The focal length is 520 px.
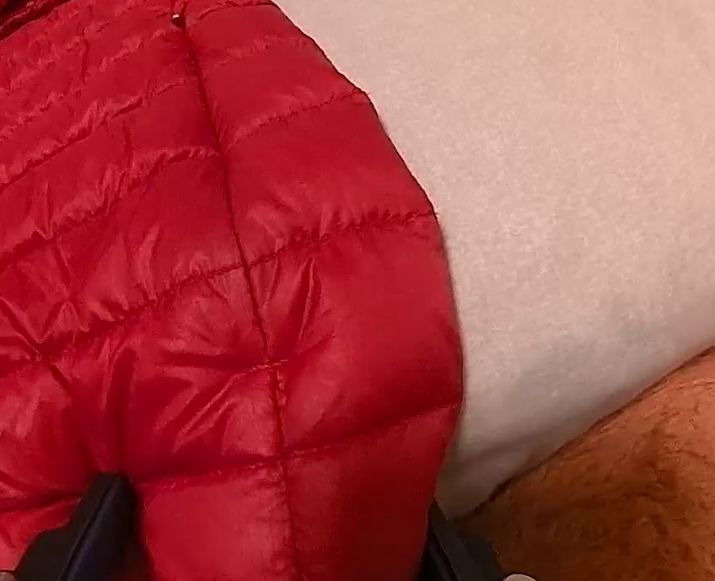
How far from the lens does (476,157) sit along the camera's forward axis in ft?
0.372

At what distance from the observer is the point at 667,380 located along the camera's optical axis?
3.84 inches

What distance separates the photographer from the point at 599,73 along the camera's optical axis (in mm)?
120

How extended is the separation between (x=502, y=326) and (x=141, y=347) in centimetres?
6.8

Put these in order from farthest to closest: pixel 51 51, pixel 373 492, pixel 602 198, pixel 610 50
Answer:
1. pixel 51 51
2. pixel 610 50
3. pixel 602 198
4. pixel 373 492

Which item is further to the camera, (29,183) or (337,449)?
(29,183)

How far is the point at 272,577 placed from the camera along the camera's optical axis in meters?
0.073

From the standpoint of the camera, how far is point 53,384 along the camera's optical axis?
0.093m

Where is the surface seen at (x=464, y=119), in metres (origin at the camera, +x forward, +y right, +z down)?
(0.121, 0.027, -0.042)

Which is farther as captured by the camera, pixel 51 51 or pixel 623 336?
pixel 51 51

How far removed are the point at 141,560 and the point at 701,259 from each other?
0.127 m

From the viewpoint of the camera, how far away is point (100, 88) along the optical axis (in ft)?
0.474

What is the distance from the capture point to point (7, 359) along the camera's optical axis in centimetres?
9.8

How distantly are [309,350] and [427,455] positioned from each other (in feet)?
0.090

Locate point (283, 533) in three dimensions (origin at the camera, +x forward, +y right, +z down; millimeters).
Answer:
(75, -11, 38)

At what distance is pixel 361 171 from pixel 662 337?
0.228 feet

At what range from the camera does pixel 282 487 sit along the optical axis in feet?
0.254

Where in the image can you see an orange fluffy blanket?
[668,517]
